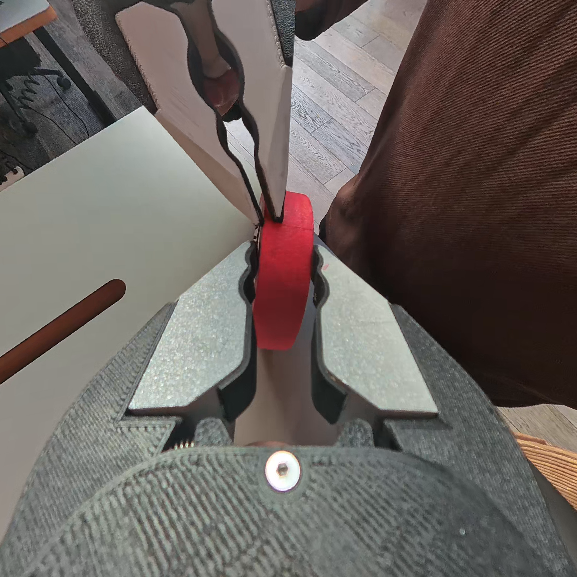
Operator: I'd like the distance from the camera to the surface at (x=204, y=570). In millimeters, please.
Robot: 42 millimetres.
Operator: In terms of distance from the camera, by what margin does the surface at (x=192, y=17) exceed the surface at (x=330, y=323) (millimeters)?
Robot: 40 millimetres.
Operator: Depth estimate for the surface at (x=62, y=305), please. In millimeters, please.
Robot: 233 millimetres.
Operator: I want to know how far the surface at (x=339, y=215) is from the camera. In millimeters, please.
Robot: 291 millimetres.
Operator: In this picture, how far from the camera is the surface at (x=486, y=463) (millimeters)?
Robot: 57 millimetres.
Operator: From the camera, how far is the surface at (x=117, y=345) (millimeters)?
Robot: 221 millimetres.
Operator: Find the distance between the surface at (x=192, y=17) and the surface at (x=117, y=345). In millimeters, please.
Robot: 215 millimetres.
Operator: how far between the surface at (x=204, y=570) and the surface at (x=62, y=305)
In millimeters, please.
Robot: 261 millimetres.
